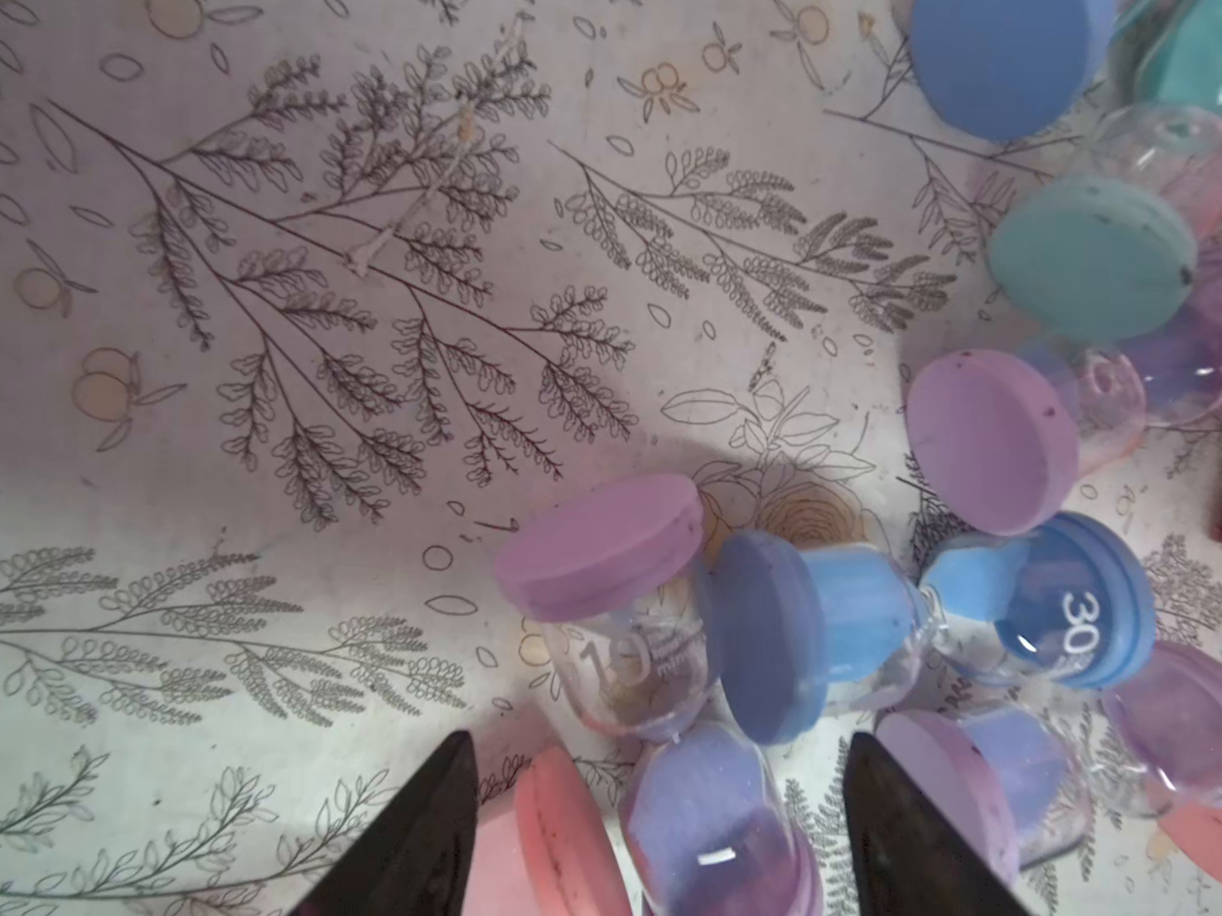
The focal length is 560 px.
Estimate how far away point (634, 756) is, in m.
0.14
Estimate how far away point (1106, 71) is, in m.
0.16
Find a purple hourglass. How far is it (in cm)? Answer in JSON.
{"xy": [708, 825], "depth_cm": 11.8}
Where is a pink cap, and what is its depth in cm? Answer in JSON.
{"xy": [557, 821], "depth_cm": 11.8}
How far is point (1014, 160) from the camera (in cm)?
15.4
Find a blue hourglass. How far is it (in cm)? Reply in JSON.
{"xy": [854, 600], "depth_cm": 11.9}
